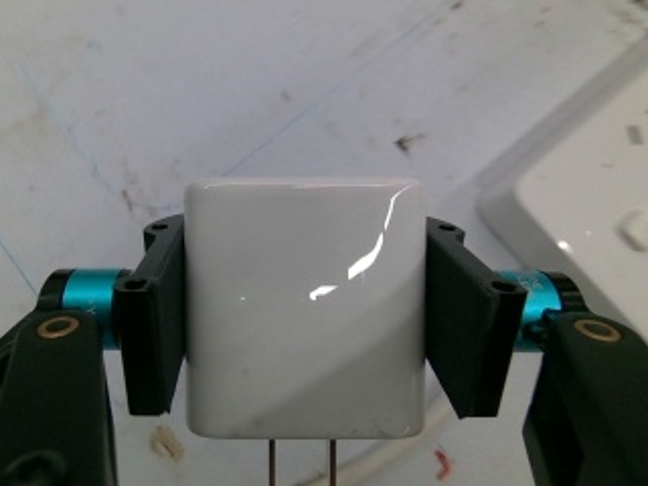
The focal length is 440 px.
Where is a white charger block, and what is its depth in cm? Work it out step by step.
Pixel: (304, 248)
Endpoints: (188, 310), (421, 308)
Apparent size = √((421 − 188)² + (310 − 308)²) = 233 px
True size ≈ 4.7 cm
Depth = focal length × true size ÷ apparent size = 440 × 4.7 ÷ 233 = 8.9 cm
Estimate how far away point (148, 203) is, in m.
0.196
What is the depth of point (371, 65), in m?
0.205
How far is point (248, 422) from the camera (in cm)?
8.8
